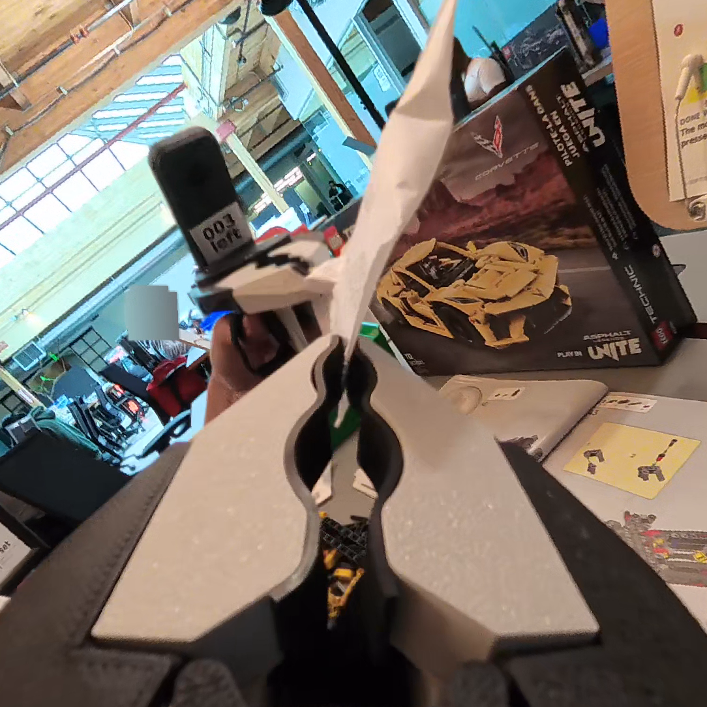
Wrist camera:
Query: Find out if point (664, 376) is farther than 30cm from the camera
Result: Yes
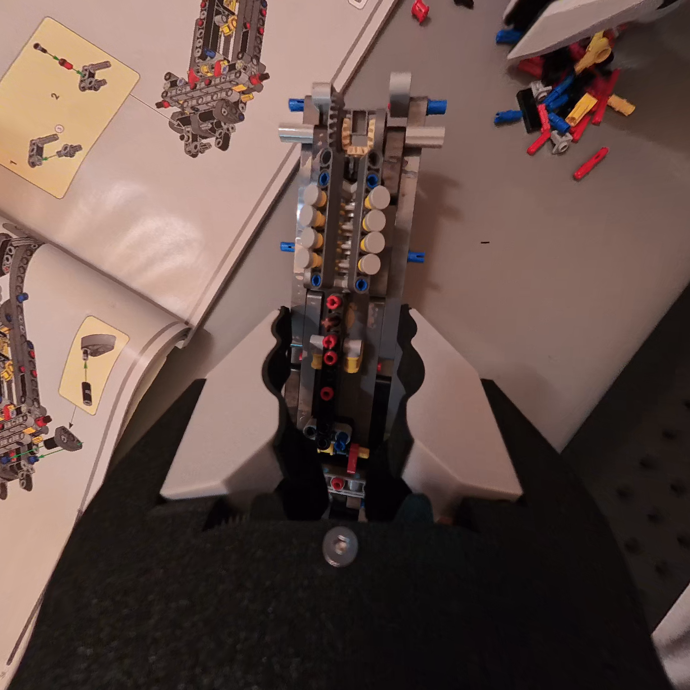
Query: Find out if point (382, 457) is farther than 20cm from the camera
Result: No
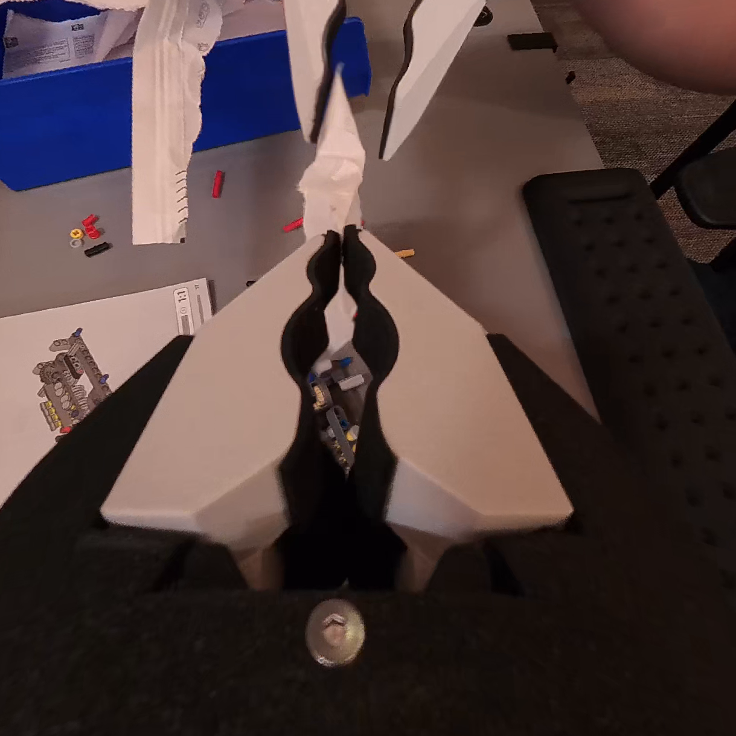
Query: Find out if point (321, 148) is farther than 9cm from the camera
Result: Yes
